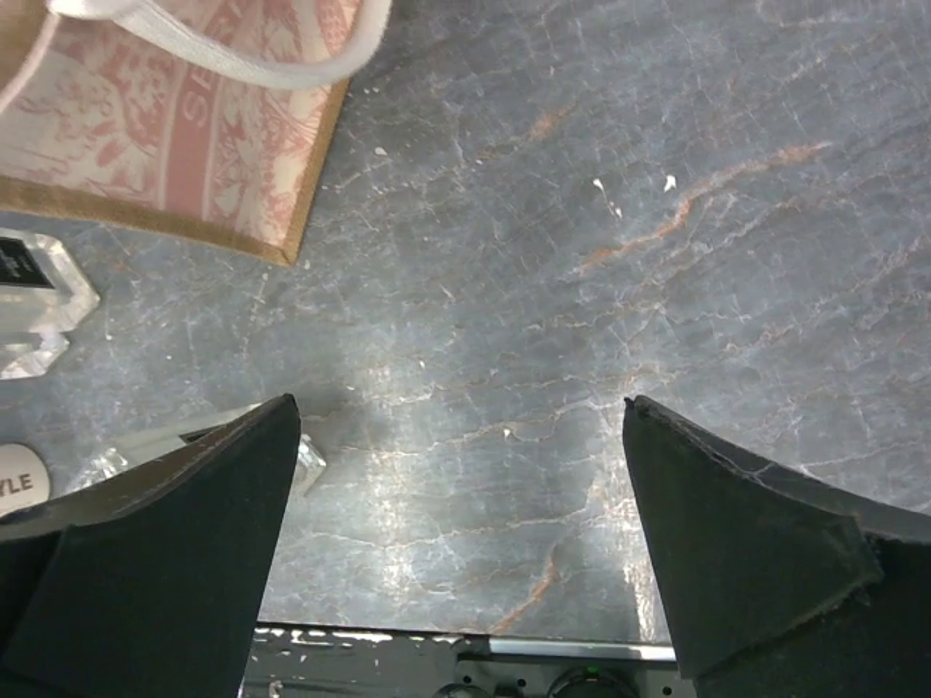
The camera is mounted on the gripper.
<question>Distance of the bag handle from the gripper fingertips?
(A) 9 centimeters
(B) 19 centimeters
(C) 6 centimeters
(D) 13 centimeters</question>
<answer>B</answer>
